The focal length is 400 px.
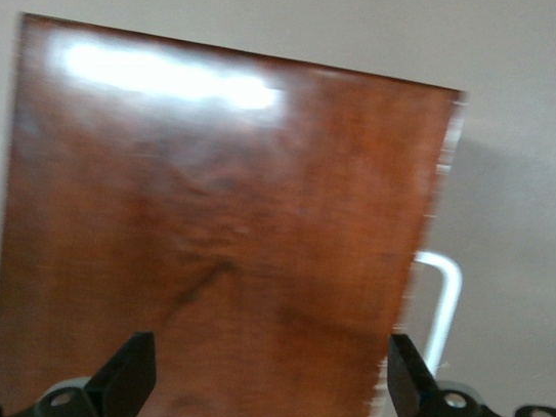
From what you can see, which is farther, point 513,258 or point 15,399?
point 513,258

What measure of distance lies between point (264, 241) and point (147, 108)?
0.099 meters

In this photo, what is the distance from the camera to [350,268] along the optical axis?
20.7cm

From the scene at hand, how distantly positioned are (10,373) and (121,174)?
0.164 metres

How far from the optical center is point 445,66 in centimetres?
37.2

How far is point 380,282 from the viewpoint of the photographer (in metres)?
0.204

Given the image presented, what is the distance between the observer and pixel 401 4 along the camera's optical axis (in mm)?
375

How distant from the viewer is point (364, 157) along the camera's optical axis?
198 mm

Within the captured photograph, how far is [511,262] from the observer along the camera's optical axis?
383mm

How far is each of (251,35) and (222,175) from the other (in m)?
0.256

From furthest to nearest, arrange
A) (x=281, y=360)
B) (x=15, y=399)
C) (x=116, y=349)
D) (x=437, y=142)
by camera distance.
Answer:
(x=15, y=399) > (x=116, y=349) > (x=281, y=360) > (x=437, y=142)

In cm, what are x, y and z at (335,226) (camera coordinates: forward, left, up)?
(20.6, -3.0, -1.0)

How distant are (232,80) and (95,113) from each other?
0.281 ft

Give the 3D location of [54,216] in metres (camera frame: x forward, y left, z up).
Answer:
(0.249, 0.137, -0.005)

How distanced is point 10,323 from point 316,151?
0.233m

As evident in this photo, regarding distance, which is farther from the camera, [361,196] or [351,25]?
[351,25]

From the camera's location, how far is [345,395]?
0.714 feet

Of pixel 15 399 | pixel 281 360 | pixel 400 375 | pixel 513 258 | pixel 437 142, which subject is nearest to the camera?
pixel 400 375

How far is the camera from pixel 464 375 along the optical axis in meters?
0.409

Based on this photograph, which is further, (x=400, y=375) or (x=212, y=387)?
(x=212, y=387)

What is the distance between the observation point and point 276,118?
0.206 meters

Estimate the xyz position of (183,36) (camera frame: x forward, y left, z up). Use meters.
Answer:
(0.436, 0.103, 0.188)

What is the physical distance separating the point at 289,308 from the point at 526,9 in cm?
35.0
